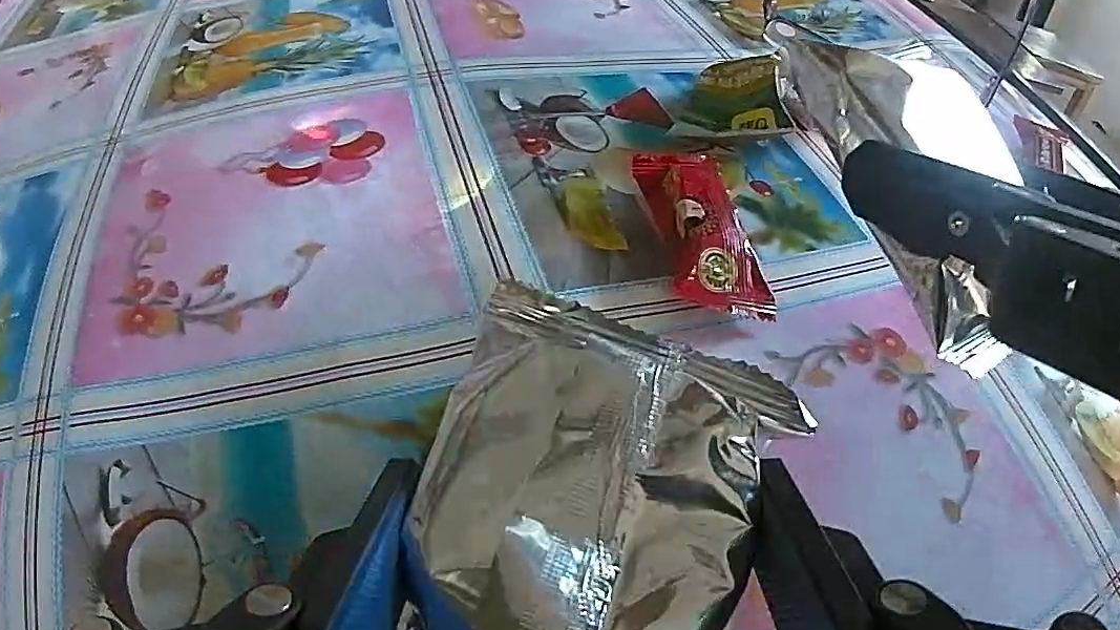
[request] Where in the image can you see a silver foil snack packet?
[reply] 589,519
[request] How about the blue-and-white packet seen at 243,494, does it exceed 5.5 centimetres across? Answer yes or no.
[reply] blue-and-white packet not visible
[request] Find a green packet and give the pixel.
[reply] 736,97
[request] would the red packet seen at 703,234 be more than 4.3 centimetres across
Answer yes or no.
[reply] no
